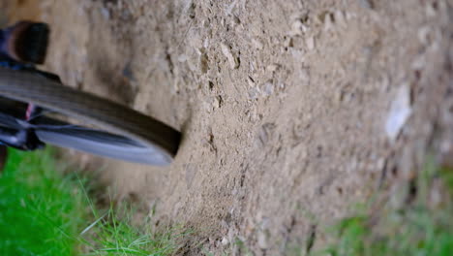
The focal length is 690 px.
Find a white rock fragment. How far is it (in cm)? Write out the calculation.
Pixel: (399, 112)
Opposite edges: (390, 140), (407, 83)
Size in pixels = sqrt((407 - 390)^2 + (140 - 83)^2) = 59 px
Actual size: about 9.5 cm
Depth = focal length * actual size / size in pixels = 690 * 9.5 / 59 = 111.1 cm
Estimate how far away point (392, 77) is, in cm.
112.6
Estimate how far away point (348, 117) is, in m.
1.171
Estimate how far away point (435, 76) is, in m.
1.077
